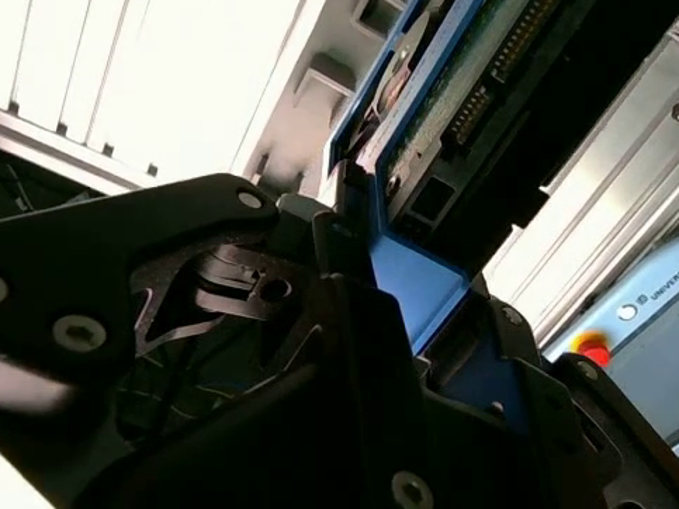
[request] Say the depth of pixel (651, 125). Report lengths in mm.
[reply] ~459mm
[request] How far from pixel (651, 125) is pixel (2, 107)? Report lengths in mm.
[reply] ~543mm
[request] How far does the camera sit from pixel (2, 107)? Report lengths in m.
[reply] ~0.468m
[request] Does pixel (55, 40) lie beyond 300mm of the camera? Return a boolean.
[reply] True
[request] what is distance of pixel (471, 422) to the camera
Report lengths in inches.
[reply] ~3.5in
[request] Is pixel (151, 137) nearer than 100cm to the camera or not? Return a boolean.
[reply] True
